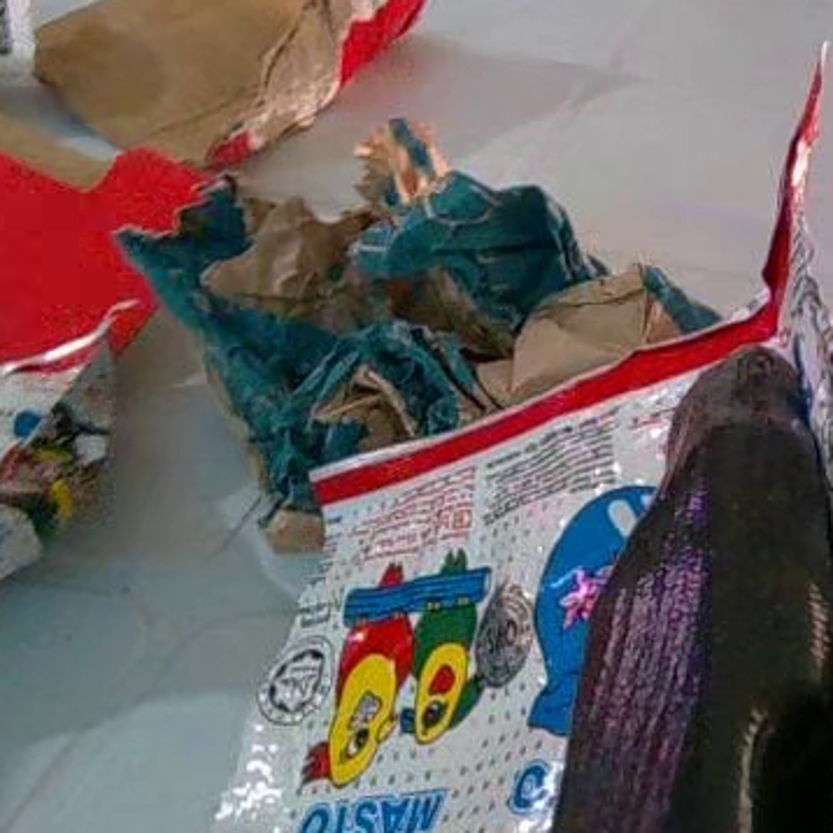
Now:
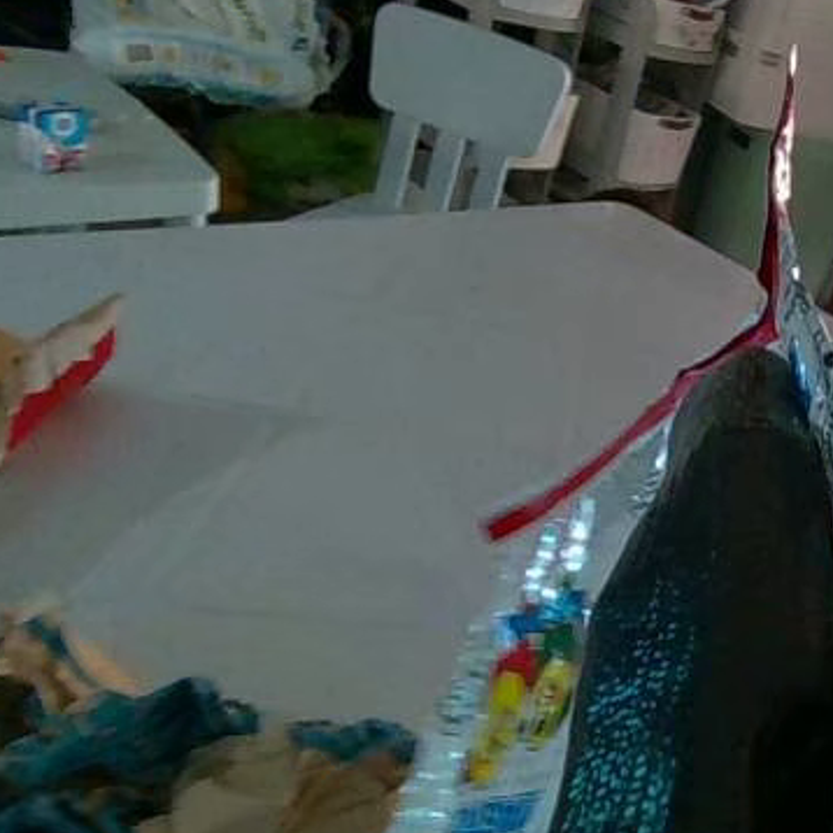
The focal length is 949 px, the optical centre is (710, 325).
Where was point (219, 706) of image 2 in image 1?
[573, 246]
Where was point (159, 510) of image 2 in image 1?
[479, 146]
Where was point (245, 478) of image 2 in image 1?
[559, 125]
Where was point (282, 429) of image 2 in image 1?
[592, 85]
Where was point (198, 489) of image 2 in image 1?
[515, 131]
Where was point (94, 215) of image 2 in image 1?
out of view
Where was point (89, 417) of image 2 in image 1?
[408, 60]
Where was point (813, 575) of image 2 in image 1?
on the gripper
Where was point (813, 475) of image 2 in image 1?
on the gripper
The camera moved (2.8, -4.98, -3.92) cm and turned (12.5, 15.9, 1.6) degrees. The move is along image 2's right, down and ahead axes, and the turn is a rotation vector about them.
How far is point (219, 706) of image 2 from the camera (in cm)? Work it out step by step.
Match in image 1: (573, 246)
Lens distortion: small
Without the rotation = (573, 246) rotated by (-12.5, -15.9, -1.6) degrees = (283, 466)
Shift in y = 466 − 706 = -240 px
Pixels from centre = 466 − 325 = 141 px
Depth = (focal length × move down − pixels from centre × move ahead) ÷ shift = (949 × (-4.98) − 141 × (-3.92)) ÷ (-240) = (-4726.02 − (-552.72)) ÷ (-240) = -4173.3 ÷ (-240) = 17.4 cm
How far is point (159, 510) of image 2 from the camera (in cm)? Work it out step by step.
Match in image 1: (479, 146)
Lens distortion: small
Without the rotation = (479, 146) rotated by (-12.5, -15.9, -1.6) degrees = (175, 359)
Shift in y = 359 − 510 = -151 px
Pixels from centre = 359 − 325 = 34 px
Depth = (focal length × move down − pixels from centre × move ahead) ÷ shift = (949 × (-4.98) − 34 × (-3.92)) ÷ (-151) = (-4726.02 − (-133.28)) ÷ (-151) = -4592.74 ÷ (-151) = 30.4 cm
